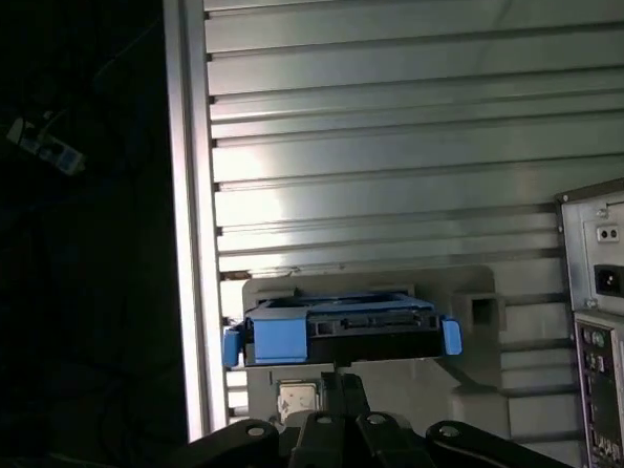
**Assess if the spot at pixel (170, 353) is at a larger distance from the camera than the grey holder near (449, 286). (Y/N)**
Y

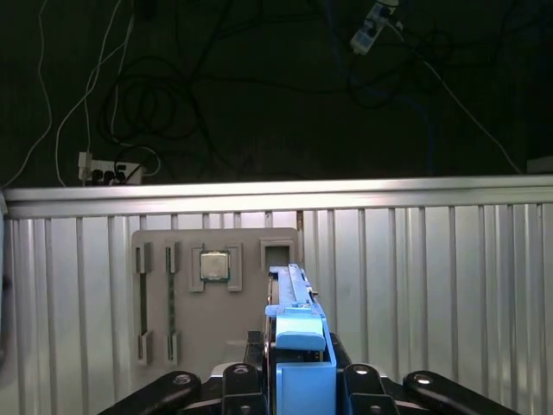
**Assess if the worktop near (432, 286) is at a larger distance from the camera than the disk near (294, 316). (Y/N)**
Y

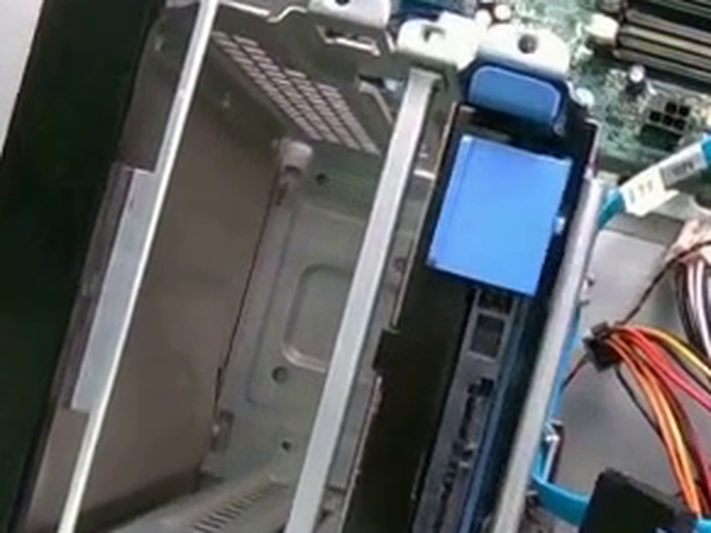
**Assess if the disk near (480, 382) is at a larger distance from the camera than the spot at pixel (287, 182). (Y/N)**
N

